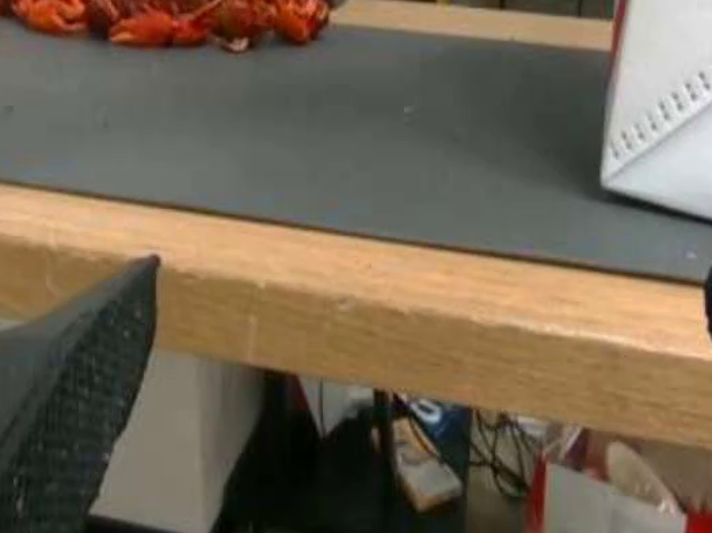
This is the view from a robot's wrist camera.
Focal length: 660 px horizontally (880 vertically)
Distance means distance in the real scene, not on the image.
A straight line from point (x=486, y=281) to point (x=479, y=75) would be two hundred seventy millimetres long.
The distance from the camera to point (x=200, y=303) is two hundred three millimetres.
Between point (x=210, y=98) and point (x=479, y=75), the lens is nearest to point (x=210, y=98).
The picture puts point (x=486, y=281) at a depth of two hundred four millimetres.
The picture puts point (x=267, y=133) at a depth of three hundred eleven millimetres.
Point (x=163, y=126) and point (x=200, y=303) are one hundred twenty-eight millimetres apart.
